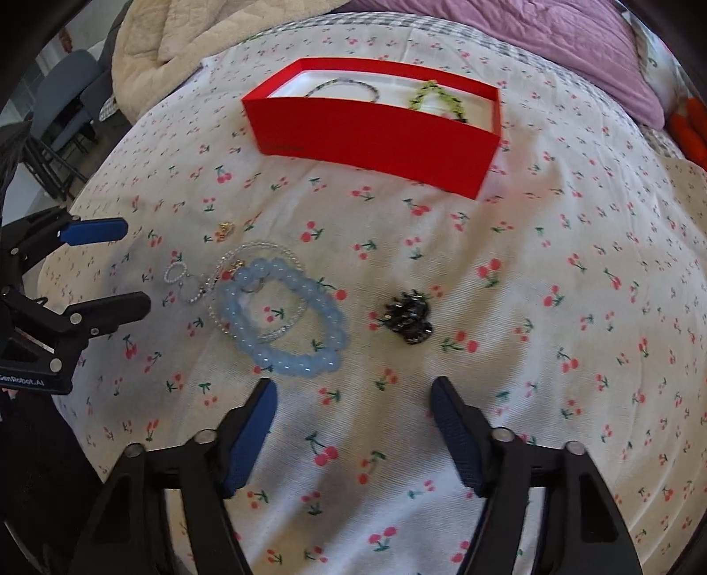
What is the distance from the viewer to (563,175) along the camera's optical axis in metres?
0.158

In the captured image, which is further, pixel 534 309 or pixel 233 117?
pixel 233 117

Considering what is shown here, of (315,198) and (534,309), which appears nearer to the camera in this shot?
(534,309)

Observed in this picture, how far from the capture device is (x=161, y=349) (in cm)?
14.0

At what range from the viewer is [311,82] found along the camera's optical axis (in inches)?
6.82

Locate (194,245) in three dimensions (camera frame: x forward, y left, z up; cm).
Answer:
(16.3, 11.3, 4.6)

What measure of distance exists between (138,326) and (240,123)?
200 millimetres

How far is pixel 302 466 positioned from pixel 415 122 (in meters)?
0.193

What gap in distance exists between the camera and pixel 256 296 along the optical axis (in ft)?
0.489

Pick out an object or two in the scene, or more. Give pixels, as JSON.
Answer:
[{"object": "clear bead strand", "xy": [261, 252]}, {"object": "light blue bead bracelet", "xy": [283, 319]}]

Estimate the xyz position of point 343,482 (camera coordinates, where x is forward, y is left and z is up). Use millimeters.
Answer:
(110, 5, -80)

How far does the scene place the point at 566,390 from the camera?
115 mm

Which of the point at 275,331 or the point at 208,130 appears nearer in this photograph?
the point at 275,331

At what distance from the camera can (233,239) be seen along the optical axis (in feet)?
0.533

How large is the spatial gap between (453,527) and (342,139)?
0.235m

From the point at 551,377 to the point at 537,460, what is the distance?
78 mm

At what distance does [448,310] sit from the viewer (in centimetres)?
13.3

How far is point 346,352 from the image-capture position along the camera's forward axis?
136 millimetres
